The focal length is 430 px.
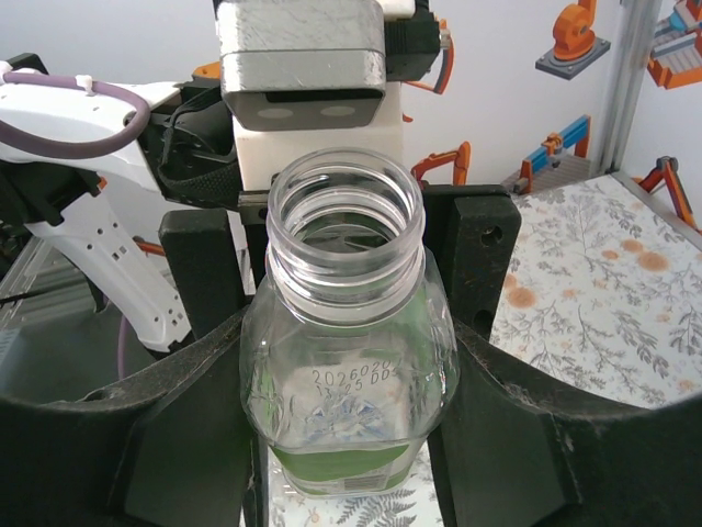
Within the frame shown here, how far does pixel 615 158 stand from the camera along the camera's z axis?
0.834 metres

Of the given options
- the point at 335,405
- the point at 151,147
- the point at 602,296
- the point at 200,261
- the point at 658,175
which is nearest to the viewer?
the point at 335,405

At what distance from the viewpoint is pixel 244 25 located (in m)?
0.102

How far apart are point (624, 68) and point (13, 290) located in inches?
50.22

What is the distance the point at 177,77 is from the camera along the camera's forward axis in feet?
2.090

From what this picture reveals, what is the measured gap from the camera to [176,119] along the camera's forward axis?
249 millimetres

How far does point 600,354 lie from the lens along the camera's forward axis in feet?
1.811

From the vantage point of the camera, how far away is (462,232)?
0.476 ft

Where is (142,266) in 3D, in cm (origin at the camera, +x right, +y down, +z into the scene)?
(-23.5, 0.5, 47.9)

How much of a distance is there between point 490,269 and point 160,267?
82.6cm

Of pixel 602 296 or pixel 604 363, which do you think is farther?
pixel 602 296

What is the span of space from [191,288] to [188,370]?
6.0 cm

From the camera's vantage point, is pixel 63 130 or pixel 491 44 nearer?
pixel 63 130

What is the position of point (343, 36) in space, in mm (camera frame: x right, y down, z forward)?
(-2, -55, 105)

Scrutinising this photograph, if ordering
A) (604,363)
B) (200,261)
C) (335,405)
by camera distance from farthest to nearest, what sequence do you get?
(604,363) → (200,261) → (335,405)

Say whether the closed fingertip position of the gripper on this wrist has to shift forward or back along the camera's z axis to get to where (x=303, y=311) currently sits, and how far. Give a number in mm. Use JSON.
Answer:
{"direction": "back", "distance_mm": 50}

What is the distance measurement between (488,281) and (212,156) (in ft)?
0.538

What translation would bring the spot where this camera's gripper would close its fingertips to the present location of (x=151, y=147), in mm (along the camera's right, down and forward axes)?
(-121, -89, 112)

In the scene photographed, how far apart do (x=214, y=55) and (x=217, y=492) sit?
2.231ft

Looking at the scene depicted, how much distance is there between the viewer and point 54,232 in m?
0.402

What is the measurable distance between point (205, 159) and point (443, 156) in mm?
638

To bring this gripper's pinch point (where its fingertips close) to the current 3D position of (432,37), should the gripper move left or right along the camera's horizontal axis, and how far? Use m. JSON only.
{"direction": "right", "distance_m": 0.023}

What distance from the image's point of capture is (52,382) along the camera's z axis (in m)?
0.709

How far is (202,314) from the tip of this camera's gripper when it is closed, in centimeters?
5.1

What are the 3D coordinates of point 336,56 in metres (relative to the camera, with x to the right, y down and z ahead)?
(-0.004, -0.050, 0.105)

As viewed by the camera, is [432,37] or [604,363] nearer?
[432,37]

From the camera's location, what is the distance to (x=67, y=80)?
0.995ft
